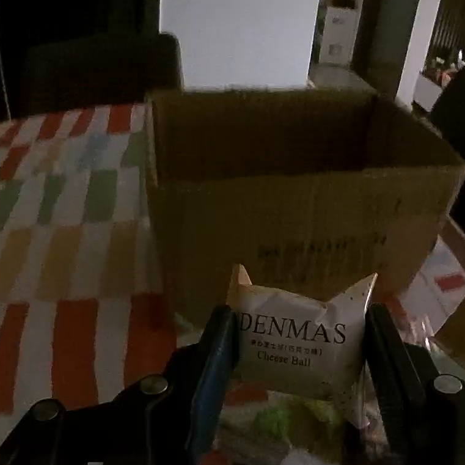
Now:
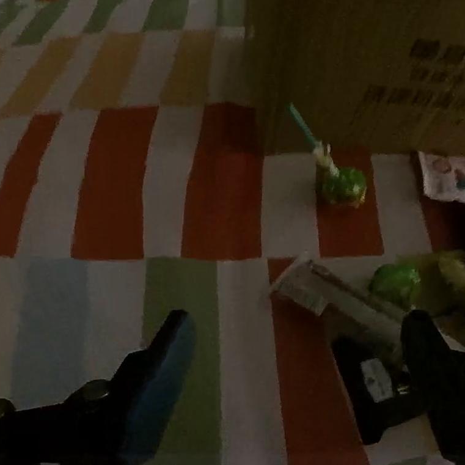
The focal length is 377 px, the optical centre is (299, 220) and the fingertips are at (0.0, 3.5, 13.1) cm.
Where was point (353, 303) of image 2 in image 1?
[238, 441]
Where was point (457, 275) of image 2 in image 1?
[320, 411]
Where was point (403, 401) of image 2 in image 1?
out of view
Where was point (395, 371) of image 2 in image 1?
out of view
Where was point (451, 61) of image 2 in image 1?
[294, 255]
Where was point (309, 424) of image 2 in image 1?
out of view
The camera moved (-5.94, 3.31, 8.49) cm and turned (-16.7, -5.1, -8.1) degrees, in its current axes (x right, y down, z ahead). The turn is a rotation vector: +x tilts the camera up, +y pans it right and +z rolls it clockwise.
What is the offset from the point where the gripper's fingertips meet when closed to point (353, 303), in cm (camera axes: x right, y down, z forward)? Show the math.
In image 1: (238, 441)
Lens distortion: too large to triangulate
Depth by eye ≈ 16.6 cm
Right of the camera = (x - centre x) × depth / focal length = (353 - 299) × 16.6 / 377 = 2.4 cm
Down from the camera = (y - centre y) × depth / focal length = (303 - 220) × 16.6 / 377 = 3.7 cm
From the fingertips = (right, down, depth) - fingertips = (2.4, 3.7, 16.6) - (0.0, 3.5, 13.1) = (2.4, 0.2, 3.5) cm
Would closing now pinch that exact spot? no
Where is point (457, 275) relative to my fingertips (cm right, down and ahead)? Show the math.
In image 1: (320, 411)
Lens distortion: too large to triangulate
Depth by eye ≈ 18.3 cm
Right of the camera ≈ 8.2 cm
Down from the camera ≈ 2.9 cm
From the fingertips = (right, down, depth) - fingertips = (8.2, 2.9, 18.3) - (0.0, 3.5, 13.1) = (8.2, -0.6, 5.2) cm
Would closing now pinch that exact spot? no
